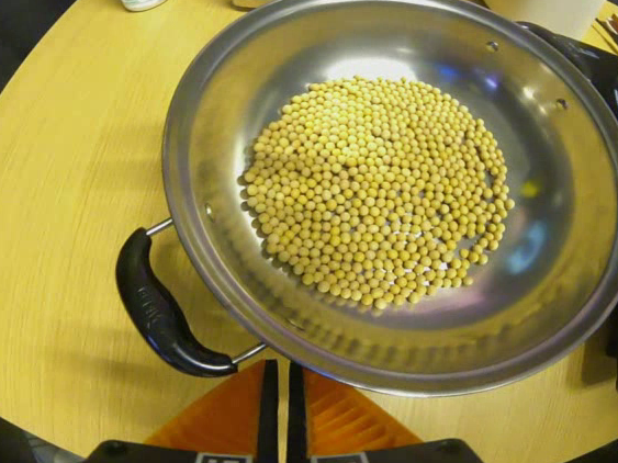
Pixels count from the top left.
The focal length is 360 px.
wide steel pot visible: Yes.
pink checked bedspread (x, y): Not found.
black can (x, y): Not found.
est. distance the surface at [1, 253] to the surface at [379, 14]: 0.364 m.
